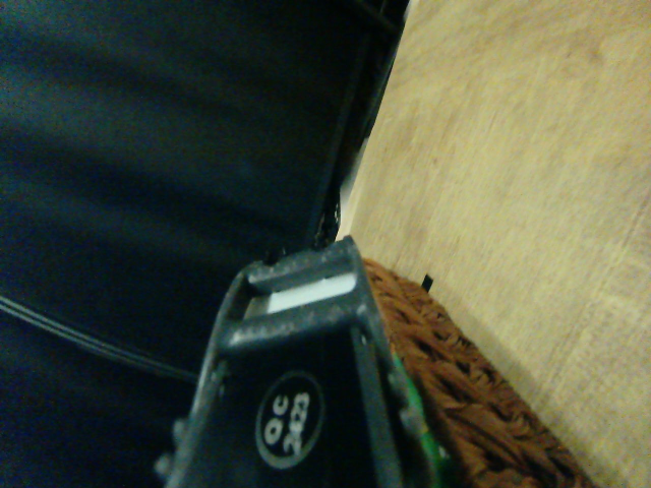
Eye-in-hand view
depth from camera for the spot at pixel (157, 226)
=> 69.8 cm
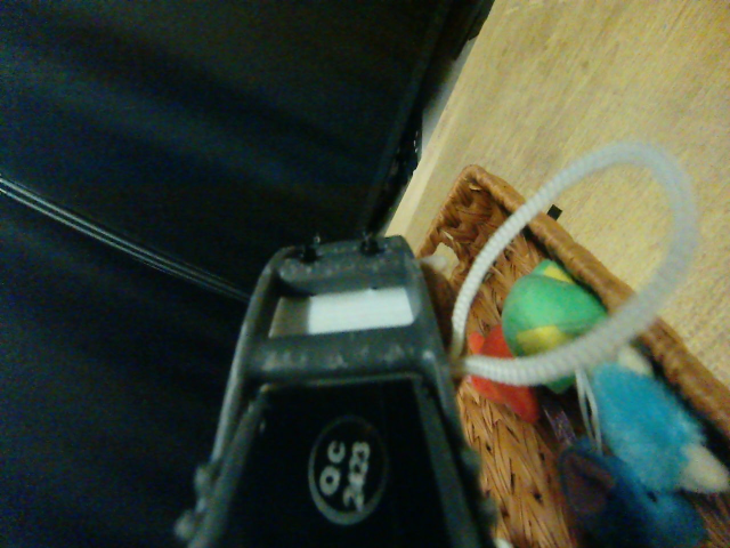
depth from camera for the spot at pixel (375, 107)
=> 68.3 cm
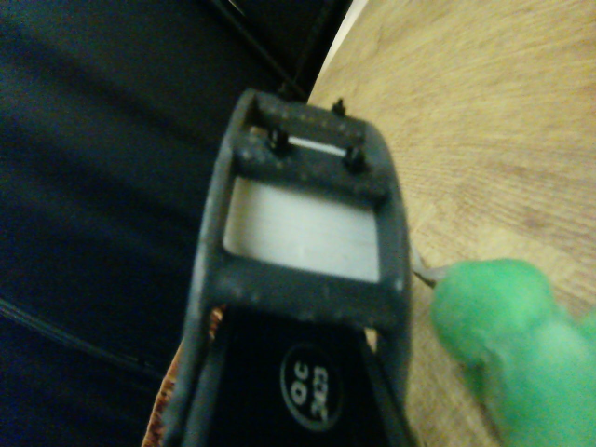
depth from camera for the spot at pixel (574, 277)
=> 8.4 cm
